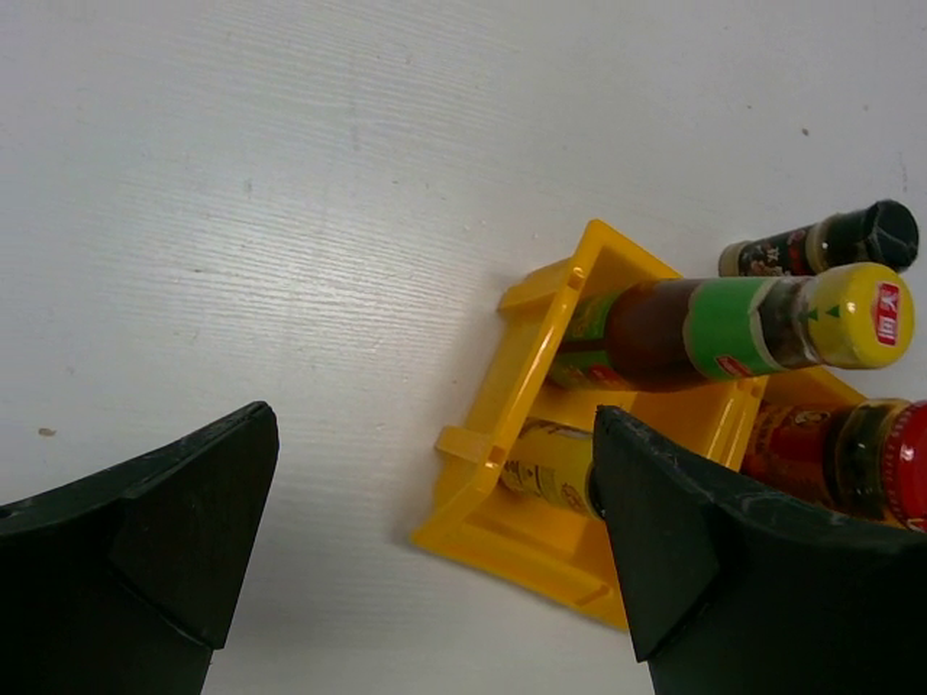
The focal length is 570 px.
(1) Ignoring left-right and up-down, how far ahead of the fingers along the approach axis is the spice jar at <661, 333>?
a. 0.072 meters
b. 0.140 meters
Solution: a. 0.072 meters
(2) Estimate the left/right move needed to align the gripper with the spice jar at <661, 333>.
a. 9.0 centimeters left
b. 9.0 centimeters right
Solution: b. 9.0 centimeters right
